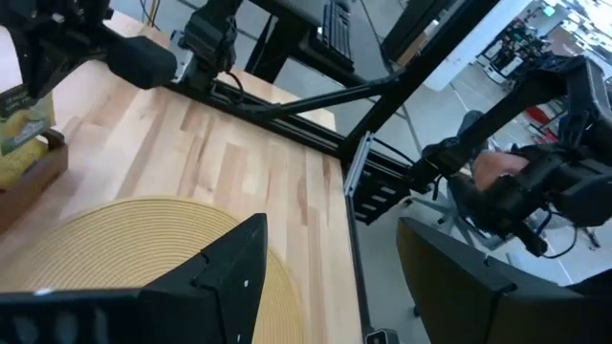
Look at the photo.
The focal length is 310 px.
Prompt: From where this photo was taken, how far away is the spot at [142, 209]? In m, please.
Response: Maybe 0.432 metres.

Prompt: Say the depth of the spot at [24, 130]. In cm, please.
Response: Maybe 29.9 centimetres.

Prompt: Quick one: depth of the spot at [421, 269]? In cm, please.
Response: 8.7 centimetres from the camera.

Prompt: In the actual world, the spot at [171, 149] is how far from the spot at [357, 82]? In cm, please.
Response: Somewhere around 62.0 centimetres.

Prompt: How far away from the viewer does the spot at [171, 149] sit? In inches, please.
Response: Roughly 20.5 inches.

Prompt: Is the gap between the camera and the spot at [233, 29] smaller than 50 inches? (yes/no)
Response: Yes

